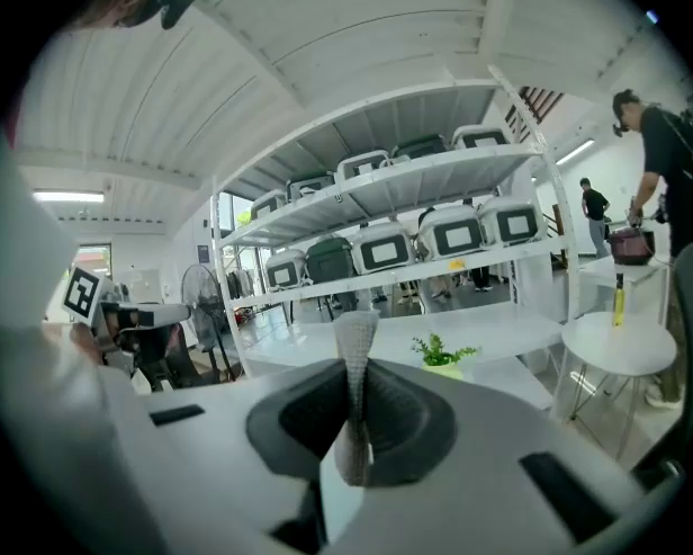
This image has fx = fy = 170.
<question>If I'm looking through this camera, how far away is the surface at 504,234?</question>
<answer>0.594 metres from the camera.</answer>
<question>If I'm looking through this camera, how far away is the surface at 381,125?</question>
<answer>0.778 metres from the camera.</answer>
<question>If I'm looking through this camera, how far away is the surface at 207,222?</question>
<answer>3.704 metres from the camera.</answer>
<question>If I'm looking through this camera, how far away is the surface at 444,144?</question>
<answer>0.625 metres from the camera.</answer>
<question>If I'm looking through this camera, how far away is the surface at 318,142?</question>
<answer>0.859 metres from the camera.</answer>
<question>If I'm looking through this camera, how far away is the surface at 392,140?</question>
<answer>0.920 metres from the camera.</answer>
